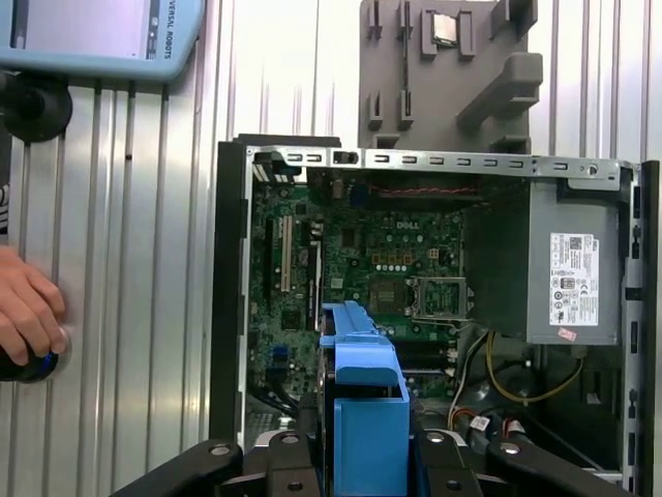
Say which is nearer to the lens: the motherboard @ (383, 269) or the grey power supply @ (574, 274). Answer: It looks like the grey power supply is nearer.
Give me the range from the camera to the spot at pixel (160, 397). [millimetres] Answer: It's roughly 487 millimetres from the lens.
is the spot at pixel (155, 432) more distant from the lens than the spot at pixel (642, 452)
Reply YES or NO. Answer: YES
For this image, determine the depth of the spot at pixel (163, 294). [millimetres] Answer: It's 489 millimetres away.
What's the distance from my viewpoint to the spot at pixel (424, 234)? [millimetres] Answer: 481 millimetres or so.
